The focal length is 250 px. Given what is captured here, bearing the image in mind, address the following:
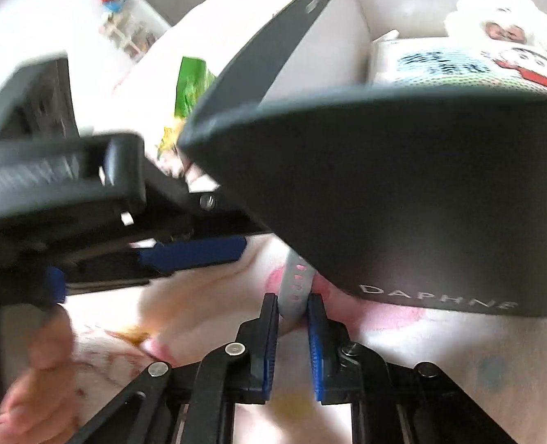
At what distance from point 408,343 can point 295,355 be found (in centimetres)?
5.1

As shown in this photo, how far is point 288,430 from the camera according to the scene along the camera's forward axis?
0.082 meters

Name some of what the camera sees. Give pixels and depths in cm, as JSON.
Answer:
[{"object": "watch strap", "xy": [295, 288], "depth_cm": 10.8}]

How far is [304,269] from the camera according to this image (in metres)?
0.109

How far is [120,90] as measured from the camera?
799 millimetres

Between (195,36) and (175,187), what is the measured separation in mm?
776

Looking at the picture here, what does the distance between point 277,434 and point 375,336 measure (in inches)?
2.50

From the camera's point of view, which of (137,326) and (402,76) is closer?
(402,76)

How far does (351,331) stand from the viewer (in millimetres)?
99

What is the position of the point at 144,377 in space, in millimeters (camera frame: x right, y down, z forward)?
(-44, 51, 65)

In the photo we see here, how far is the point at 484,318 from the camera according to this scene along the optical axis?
68 millimetres

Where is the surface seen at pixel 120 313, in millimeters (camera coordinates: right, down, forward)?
(-140, 80, 188)

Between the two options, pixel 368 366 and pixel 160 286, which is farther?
pixel 160 286

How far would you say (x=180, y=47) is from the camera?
0.599 meters

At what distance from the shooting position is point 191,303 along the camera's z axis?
149 mm

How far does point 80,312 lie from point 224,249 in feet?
0.858

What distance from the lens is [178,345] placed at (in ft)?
0.460

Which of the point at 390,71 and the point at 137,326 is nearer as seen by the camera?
the point at 390,71
